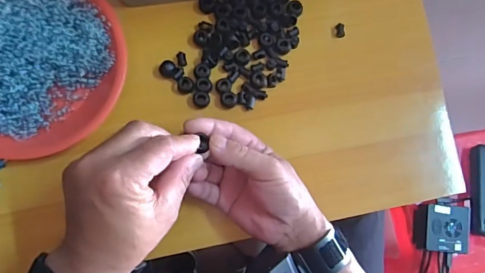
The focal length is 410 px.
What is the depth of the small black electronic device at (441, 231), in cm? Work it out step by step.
Opposite edges: (412, 228), (470, 228)
Actual span ≈ 9.7 cm
Span in the image = 470 − 412 = 58 px
Distance = focal length × actual span ÷ span in the image = 410 × 9.7 ÷ 58 = 68.6 cm
